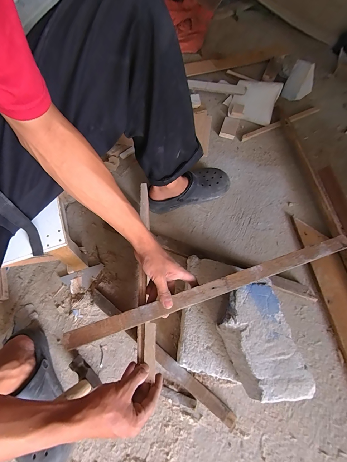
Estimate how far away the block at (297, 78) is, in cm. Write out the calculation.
Opposite edges: (307, 61), (292, 101)
Actual size ≈ 17.5 cm
Size in the image = √((307 - 292)² + (101 - 61)²) = 43 px
Focal length ≈ 220 px
Distance from the camera = focal length × actual size / size in the image = 220 × 17.5 / 43 = 89.5 cm
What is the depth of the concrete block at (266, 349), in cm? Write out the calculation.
Opposite edges: (237, 289), (288, 401)
Actual size ≈ 25.3 cm
Size in the image = √((288 - 237)² + (401 - 289)²) = 123 px
Distance from the camera = focal length × actual size / size in the image = 220 × 25.3 / 123 = 45.3 cm
